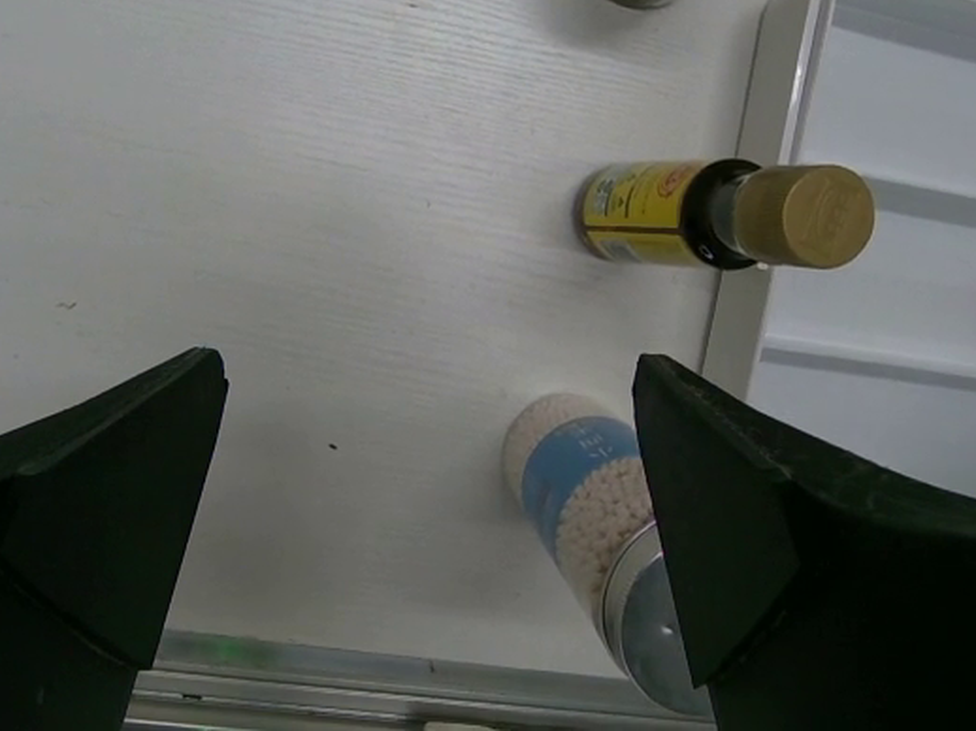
the white tray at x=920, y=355 axial distance ahead of gripper: 12.6 cm
the white tray left-right relation to gripper: right
